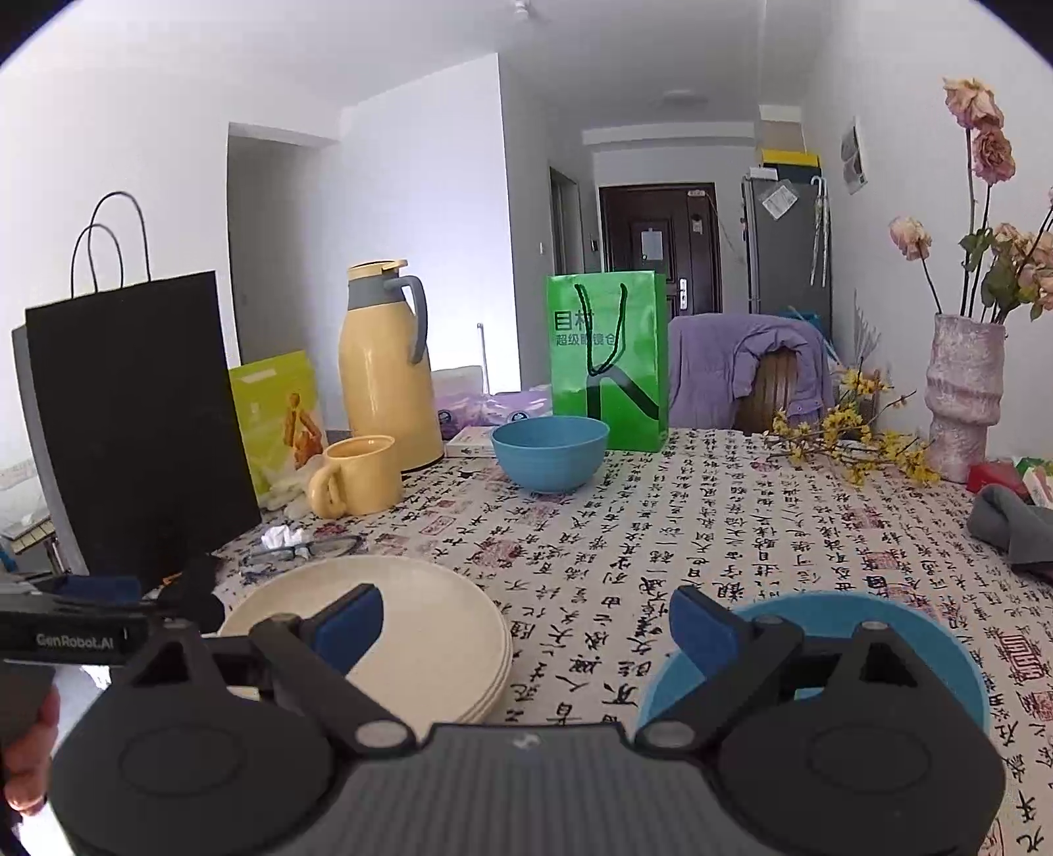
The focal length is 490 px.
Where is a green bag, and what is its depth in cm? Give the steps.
Location: (609, 337)
Edge pixels: (605, 273), (613, 448)
Span in the image = √((613 - 605)² + (448 - 273)²) = 175 px
Real span ≈ 26.7 cm
Depth = focal length × real span / span in the image = 490 × 26.7 / 175 = 74.8 cm
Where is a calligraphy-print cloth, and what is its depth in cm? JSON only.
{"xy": [579, 571], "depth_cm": 43.3}
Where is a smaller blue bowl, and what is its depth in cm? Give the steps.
Location: (546, 453)
Edge pixels: (495, 454), (603, 454)
Span in the image = 603 - 495 = 108 px
Real span ≈ 12.7 cm
Depth = focal length × real span / span in the image = 490 × 12.7 / 108 = 57.6 cm
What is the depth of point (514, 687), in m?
0.30
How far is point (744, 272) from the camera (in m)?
4.18
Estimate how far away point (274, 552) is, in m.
0.47
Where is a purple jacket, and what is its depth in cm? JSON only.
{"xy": [715, 351], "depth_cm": 126.2}
